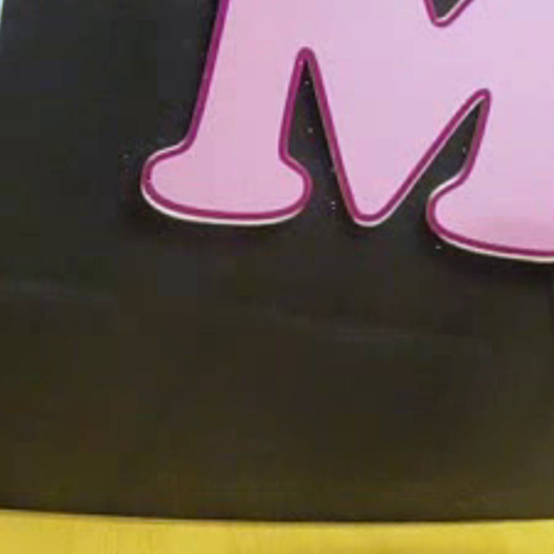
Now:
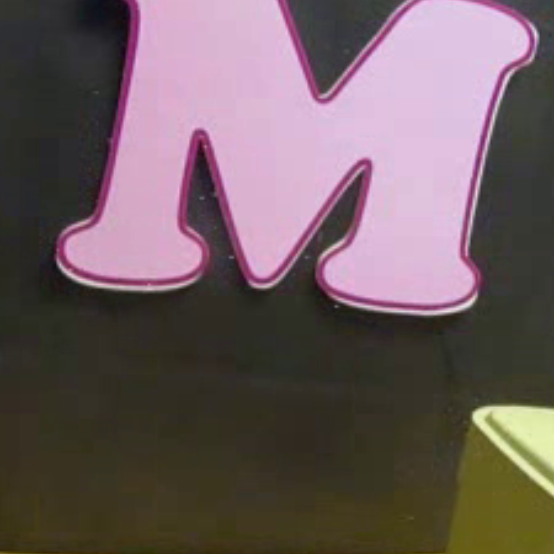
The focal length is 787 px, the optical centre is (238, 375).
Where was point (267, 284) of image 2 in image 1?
[372, 221]
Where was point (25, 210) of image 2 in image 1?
[106, 137]
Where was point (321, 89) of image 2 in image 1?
[439, 12]
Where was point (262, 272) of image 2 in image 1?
[368, 208]
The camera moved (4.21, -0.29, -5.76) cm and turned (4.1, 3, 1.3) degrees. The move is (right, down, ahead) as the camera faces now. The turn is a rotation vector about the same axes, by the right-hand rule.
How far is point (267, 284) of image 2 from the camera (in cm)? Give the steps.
In image 1: (372, 221)
Lens distortion: too large to triangulate
Depth by eye ~ 60.7 cm
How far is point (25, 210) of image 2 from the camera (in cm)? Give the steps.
In image 1: (106, 137)
Lens distortion: too large to triangulate
Depth by eye ~ 54.4 cm
